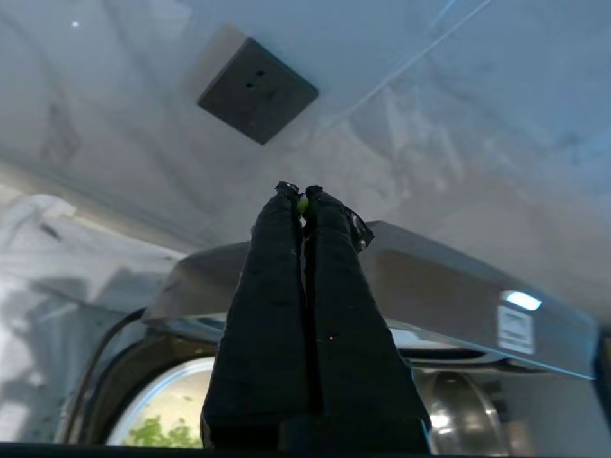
The dark square socket width (centimetres)? The breadth of the dark square socket is about 9.1 cm.
Please tell me the depth of the dark square socket as seen from the camera. (Unit: centimetres) Measured from the camera, the dark square socket is 42.1 cm away.
